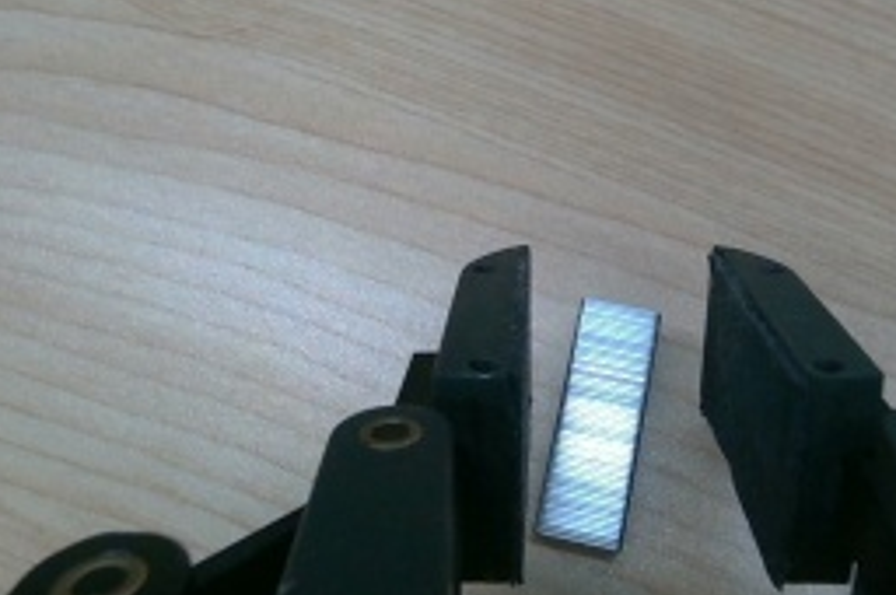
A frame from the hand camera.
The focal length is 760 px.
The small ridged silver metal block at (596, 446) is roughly 1 cm across.
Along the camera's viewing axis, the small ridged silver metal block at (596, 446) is 11 cm out.
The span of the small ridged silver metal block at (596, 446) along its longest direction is 4 cm.
